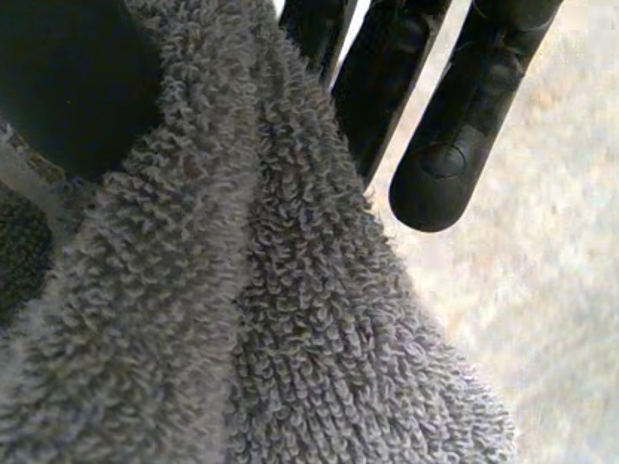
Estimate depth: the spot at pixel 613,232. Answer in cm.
Maybe 67.0 centimeters.

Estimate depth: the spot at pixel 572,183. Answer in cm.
About 71.0 centimeters.

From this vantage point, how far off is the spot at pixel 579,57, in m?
0.747 meters.

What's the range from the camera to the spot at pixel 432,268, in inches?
Roughly 30.9 inches from the viewpoint.

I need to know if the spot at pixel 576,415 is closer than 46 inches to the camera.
Yes.

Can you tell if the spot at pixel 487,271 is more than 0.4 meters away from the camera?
Yes.

